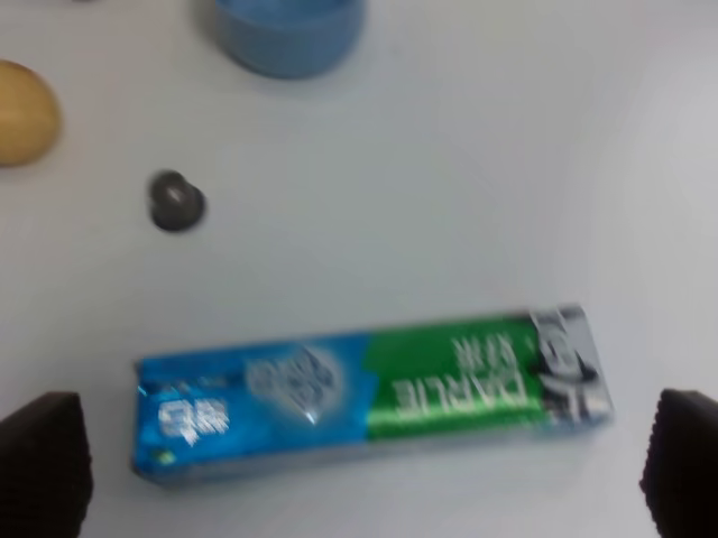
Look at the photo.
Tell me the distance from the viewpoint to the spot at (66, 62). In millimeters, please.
467
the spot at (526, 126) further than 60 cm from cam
no
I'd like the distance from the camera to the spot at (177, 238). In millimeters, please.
401
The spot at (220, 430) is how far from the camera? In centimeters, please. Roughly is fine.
30
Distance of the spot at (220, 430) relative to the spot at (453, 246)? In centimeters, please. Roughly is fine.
18
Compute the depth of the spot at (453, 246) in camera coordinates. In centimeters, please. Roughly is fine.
40
